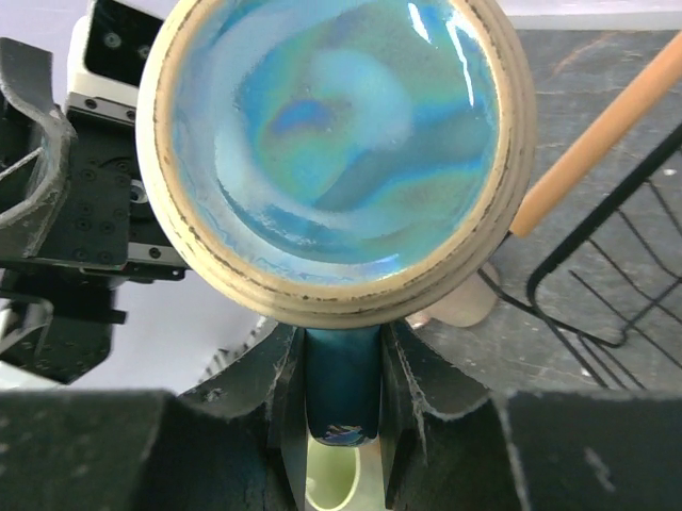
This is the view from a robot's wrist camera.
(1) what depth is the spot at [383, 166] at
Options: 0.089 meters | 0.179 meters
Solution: 0.089 meters
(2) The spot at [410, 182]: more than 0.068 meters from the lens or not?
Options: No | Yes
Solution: Yes
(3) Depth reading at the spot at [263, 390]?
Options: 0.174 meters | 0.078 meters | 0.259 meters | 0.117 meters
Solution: 0.078 meters
